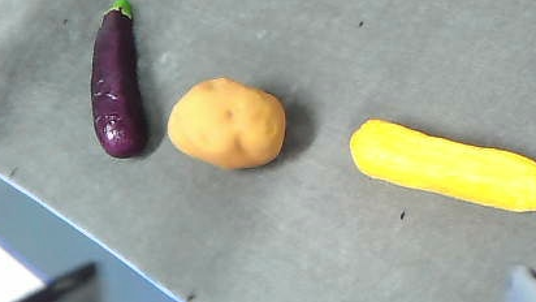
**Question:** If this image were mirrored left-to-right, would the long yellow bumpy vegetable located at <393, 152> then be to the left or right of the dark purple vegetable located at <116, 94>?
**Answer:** left

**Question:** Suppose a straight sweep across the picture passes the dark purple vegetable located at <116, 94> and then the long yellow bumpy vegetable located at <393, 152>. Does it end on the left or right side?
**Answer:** right

